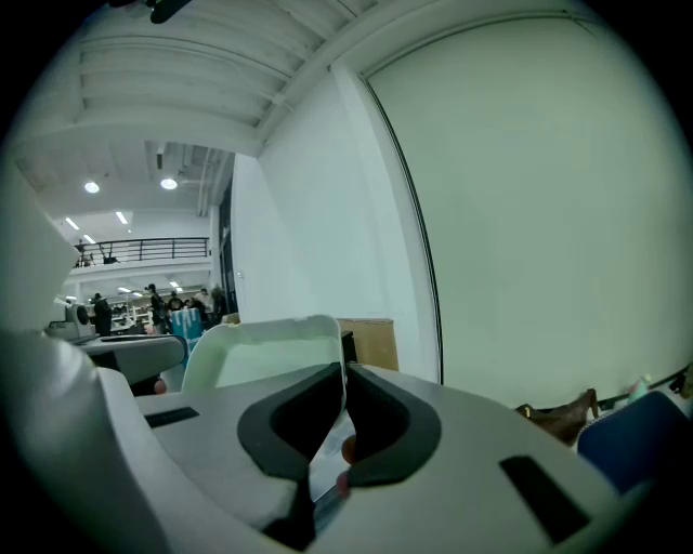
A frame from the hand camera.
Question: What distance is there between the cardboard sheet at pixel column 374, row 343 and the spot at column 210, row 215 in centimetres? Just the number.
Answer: 702.0

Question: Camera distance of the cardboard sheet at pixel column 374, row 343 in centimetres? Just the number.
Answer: 60.3

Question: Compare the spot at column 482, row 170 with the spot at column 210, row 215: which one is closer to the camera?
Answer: spot at column 482, row 170

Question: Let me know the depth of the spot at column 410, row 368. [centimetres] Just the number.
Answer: 51.4

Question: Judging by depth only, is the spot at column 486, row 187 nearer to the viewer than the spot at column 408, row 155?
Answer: Yep.

